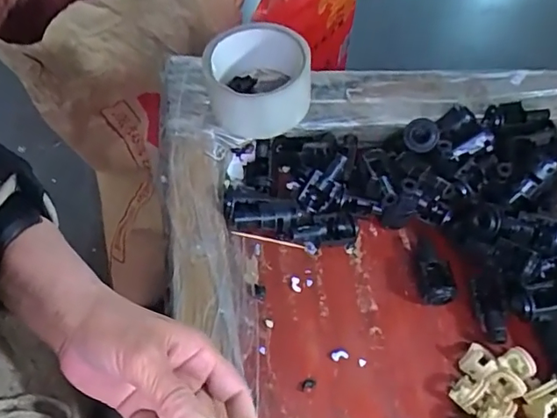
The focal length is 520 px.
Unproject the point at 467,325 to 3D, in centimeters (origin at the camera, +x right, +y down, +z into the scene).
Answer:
(14.7, 9.1, 41.3)

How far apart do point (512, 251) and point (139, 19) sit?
1.809 feet

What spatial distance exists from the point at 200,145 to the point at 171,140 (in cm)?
2.8

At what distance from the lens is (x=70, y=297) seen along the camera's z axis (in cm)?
28.0

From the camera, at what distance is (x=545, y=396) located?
372 millimetres

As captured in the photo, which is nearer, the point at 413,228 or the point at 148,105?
the point at 413,228

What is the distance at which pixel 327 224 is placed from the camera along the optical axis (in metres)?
0.423

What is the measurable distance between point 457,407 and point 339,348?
0.091 meters

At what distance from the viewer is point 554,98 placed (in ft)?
1.679

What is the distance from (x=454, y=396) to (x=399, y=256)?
0.383 ft

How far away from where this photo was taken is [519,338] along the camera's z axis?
399 millimetres

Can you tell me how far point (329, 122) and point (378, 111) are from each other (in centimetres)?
5.0

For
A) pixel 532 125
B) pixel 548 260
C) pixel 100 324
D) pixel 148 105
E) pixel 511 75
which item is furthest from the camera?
pixel 148 105

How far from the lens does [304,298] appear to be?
15.90 inches

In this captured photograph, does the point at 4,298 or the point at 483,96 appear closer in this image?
the point at 4,298

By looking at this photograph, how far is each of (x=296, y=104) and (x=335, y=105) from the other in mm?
51

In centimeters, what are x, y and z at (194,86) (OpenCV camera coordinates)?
(-7.7, -11.1, 47.6)

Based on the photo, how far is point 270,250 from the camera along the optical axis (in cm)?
42.2

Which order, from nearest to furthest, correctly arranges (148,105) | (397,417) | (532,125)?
(397,417), (532,125), (148,105)

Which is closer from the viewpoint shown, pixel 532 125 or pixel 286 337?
pixel 286 337

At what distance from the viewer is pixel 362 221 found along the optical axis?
447 millimetres

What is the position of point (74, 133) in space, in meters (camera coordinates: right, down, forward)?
(-0.351, -0.131, 0.888)

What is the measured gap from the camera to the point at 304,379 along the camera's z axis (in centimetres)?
36.9
